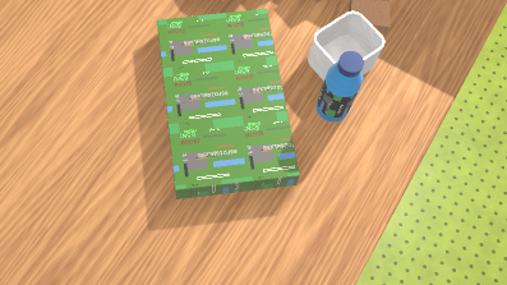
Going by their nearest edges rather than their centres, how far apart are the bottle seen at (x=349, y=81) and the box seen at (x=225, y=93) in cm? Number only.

4.8

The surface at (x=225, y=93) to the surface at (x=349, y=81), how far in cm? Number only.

16.7

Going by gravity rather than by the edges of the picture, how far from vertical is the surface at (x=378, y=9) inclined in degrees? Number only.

90

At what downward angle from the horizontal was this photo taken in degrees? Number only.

68

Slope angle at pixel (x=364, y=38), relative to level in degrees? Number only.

89

